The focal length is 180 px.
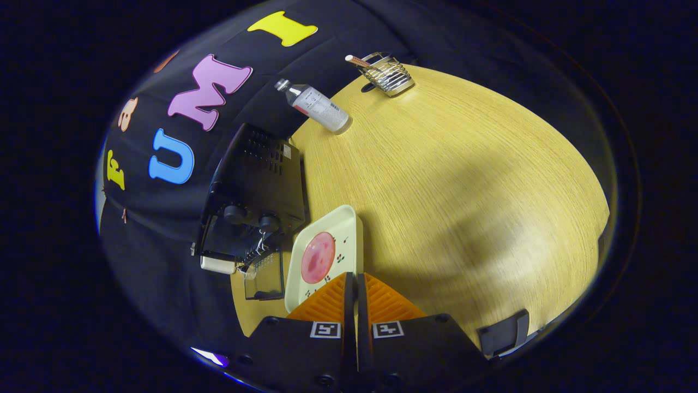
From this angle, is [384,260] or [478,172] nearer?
[478,172]

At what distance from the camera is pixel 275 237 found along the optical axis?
314 mm

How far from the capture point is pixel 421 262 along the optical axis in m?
0.180

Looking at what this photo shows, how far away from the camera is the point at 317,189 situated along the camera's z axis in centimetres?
35.5

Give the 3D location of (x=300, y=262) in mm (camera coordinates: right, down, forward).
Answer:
(-83, 106, 257)

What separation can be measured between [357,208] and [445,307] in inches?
7.73

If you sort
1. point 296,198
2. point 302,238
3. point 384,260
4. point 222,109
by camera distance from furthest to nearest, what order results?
point 222,109 → point 296,198 → point 302,238 → point 384,260

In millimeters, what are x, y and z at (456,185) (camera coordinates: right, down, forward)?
(117, -24, 181)

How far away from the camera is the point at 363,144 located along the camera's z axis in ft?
1.004

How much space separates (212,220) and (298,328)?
27.6 cm

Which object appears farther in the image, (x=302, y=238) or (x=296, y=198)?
(x=296, y=198)

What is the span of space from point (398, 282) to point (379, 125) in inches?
11.43

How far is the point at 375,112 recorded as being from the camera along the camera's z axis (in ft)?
1.036

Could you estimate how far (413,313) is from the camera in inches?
3.21

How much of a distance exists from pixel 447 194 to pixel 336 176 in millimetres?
204

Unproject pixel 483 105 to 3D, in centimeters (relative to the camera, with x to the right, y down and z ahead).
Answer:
(19.1, -16.5, 16.9)

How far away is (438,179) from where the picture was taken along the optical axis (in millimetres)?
199

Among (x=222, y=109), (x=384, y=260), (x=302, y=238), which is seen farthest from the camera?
(x=222, y=109)

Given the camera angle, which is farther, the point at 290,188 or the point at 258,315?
the point at 258,315

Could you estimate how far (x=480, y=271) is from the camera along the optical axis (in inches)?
5.26

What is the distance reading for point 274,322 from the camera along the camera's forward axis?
0.063 meters

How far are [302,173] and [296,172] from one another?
1.85 inches

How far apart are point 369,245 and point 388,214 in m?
0.055
